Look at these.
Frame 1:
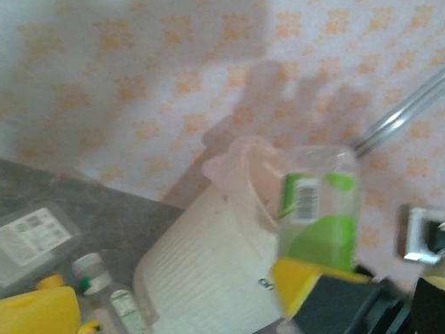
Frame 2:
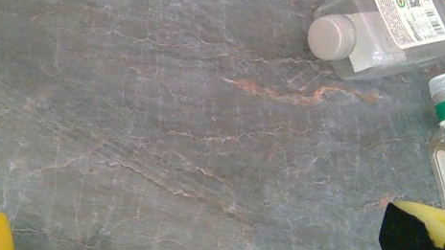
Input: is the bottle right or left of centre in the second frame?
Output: Right.
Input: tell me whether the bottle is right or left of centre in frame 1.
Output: Left.
